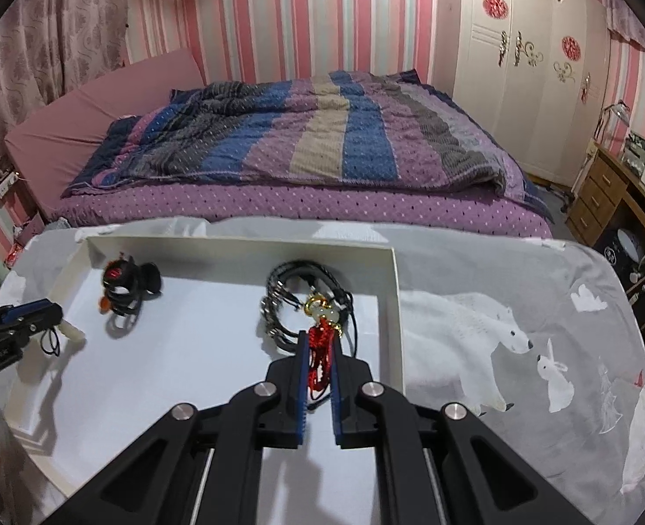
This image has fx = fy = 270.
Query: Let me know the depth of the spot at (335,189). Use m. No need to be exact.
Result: 0.77 m
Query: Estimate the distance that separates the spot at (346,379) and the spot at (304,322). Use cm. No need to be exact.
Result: 12 cm
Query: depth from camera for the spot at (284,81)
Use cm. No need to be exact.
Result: 189 cm
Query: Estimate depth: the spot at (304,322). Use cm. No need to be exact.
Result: 20 cm
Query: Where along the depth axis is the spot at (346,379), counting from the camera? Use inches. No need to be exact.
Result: 3 in
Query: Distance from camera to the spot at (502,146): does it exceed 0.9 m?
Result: yes
